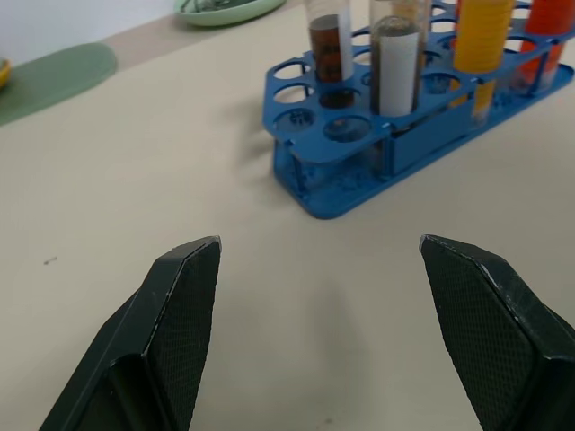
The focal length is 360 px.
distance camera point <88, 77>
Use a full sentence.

Measured from the camera, point <88, 77> is 47.8 centimetres away.

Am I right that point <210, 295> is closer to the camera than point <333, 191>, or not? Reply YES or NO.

YES

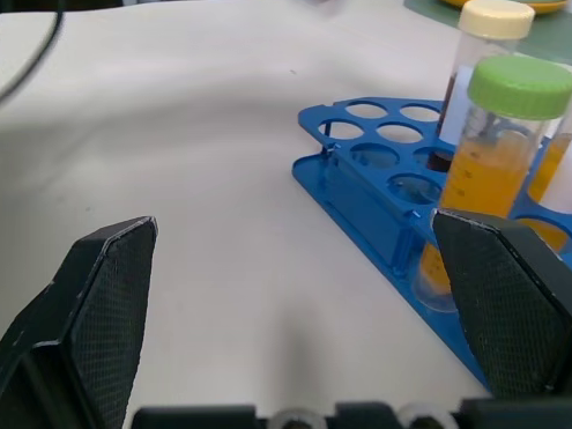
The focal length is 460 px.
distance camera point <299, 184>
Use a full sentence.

Measured from the camera, point <299, 184> is 30.0 centimetres away.

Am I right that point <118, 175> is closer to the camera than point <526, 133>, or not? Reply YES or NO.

NO

